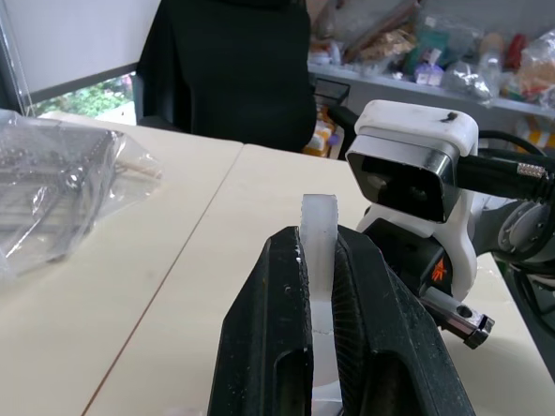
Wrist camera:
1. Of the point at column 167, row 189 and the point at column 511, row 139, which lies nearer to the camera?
The point at column 511, row 139.
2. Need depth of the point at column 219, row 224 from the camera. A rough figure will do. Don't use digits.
Forty-six centimetres.
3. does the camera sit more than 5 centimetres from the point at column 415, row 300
Yes.
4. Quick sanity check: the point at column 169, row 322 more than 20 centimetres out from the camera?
Yes.
